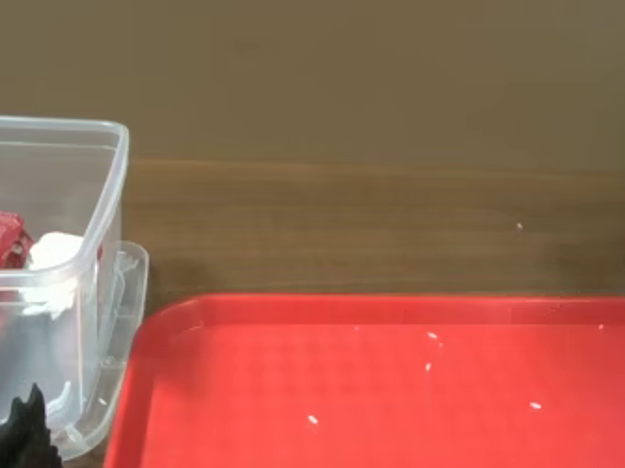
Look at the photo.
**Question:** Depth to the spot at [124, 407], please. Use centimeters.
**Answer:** 31 centimeters

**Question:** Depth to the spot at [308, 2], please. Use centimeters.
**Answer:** 55 centimeters

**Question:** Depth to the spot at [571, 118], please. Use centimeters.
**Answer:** 65 centimeters

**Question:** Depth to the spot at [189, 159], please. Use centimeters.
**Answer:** 61 centimeters

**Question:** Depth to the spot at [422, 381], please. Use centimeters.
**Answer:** 36 centimeters

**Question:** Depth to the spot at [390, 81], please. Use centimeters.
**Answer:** 60 centimeters

